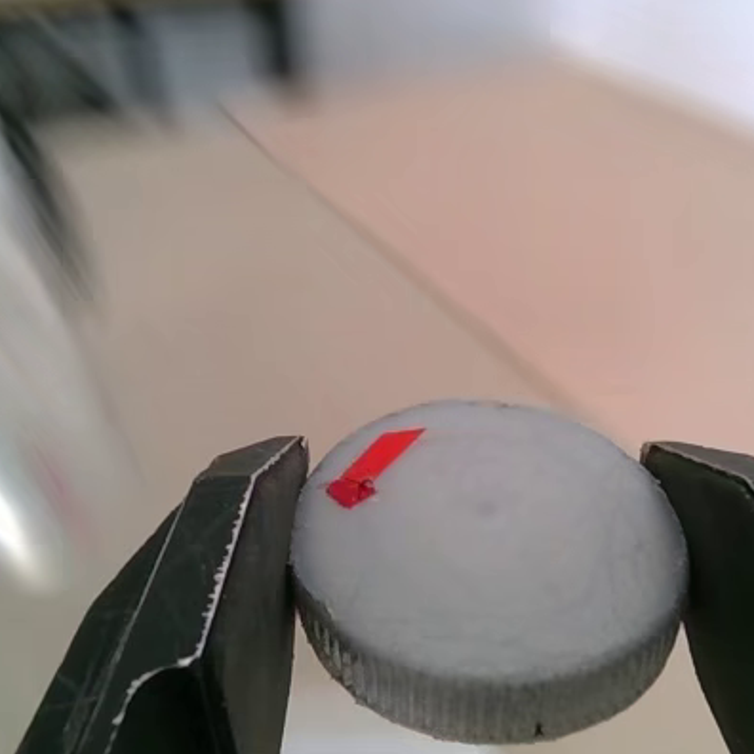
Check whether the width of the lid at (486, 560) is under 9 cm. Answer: yes
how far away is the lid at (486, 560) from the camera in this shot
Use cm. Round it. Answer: 8
